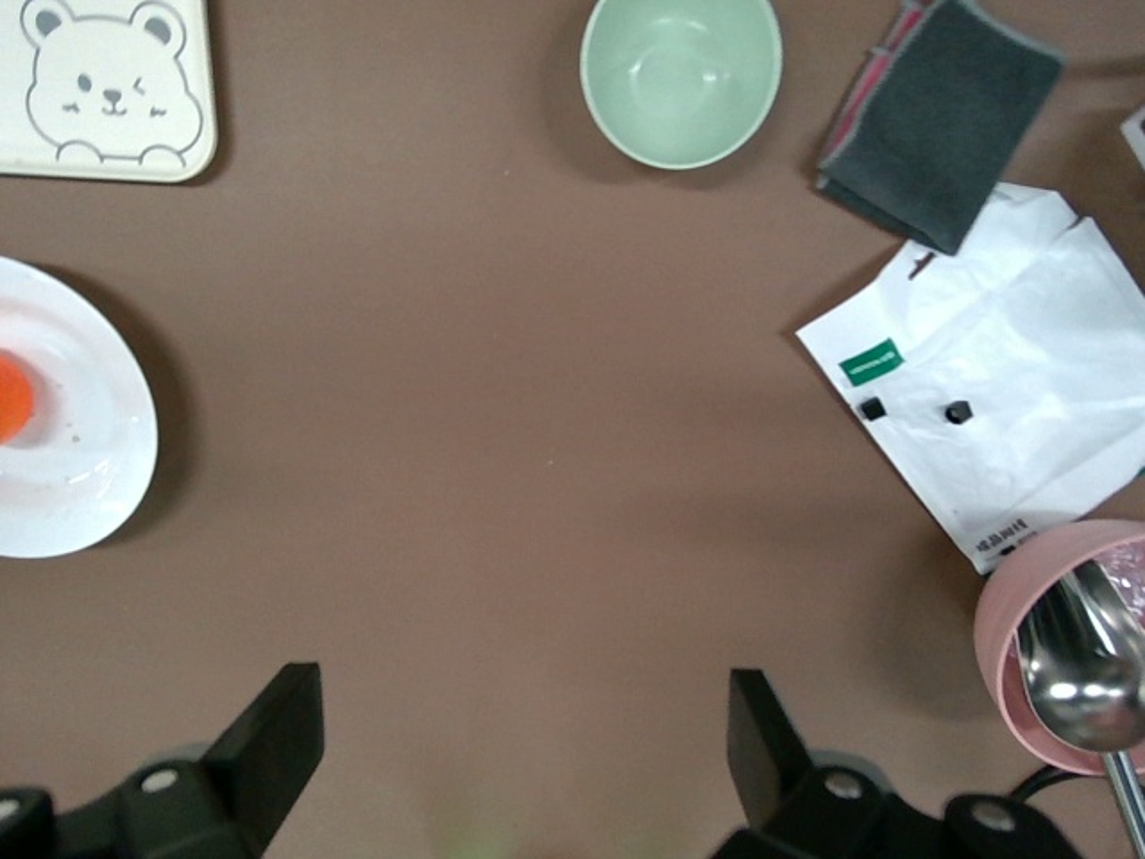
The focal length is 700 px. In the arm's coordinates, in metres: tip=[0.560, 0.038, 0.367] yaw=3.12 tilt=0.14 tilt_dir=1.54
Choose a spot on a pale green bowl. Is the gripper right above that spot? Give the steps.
Pale green bowl: at (677, 72)
Spot straight below the gripper: (558, 388)
Gap right in the image ≈ 0.083 m
Gap up in the image ≈ 0.216 m
Image right, in the arm's axes = (cos(yaw), sin(yaw)) = (cos(3.12), sin(3.12)) = (-1.000, 0.022)
Image up, in the arm's axes = (-sin(yaw), cos(yaw)) = (-0.022, -1.000)
Move = gap right × image right + gap up × image up = 0.083 × (-1.000, 0.022) + 0.216 × (-0.022, -1.000) = (-0.088, -0.214) m
Target = tip + move = (0.560, 0.038) + (-0.088, -0.214) = (0.472, -0.176) m
Length of the move = √((-0.088)² + (-0.214)²) = 0.231 m
Lined up (within 0.02 m)? 0.231 ≥ 0.02, so no
